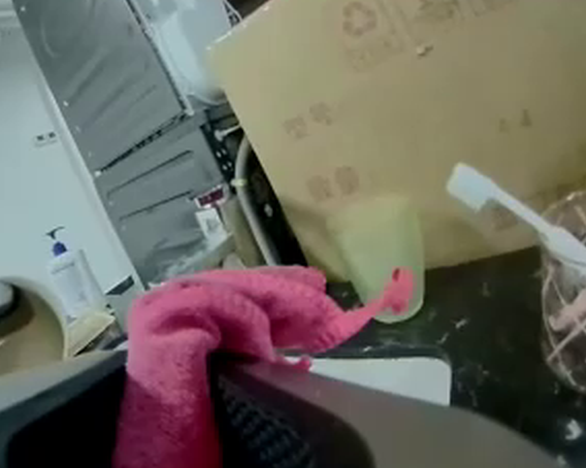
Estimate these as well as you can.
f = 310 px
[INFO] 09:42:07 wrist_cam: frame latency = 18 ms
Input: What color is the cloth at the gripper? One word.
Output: Pink
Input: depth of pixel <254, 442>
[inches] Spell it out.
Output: Three inches.
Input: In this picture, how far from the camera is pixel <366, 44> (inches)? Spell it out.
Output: Eleven inches.
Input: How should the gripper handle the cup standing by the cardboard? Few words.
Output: Grip the sides gently, keep it upright.
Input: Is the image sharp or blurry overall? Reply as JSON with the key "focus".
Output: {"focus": "blurry"}
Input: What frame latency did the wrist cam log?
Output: The wrist cam logged a frame latency of 18 ms.
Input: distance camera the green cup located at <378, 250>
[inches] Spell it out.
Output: Eleven inches.
